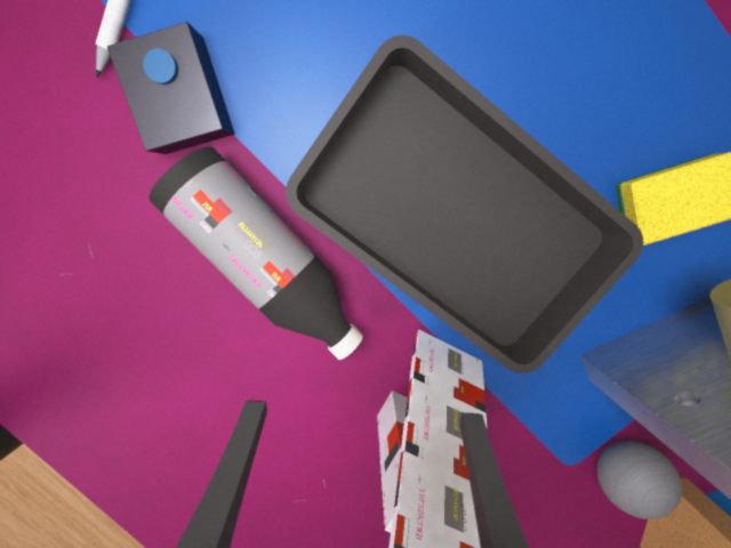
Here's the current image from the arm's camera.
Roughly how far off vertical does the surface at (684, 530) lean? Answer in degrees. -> 0°
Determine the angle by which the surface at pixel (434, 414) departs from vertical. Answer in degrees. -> 25°
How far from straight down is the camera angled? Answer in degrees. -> 12°
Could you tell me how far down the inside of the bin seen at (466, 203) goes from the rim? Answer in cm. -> 4.2 centimeters
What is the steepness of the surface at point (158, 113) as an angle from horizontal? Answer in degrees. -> 0°
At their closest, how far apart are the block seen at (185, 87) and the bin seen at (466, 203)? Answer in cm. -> 6.6 centimeters
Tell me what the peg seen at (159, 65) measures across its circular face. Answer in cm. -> 2.3 centimeters
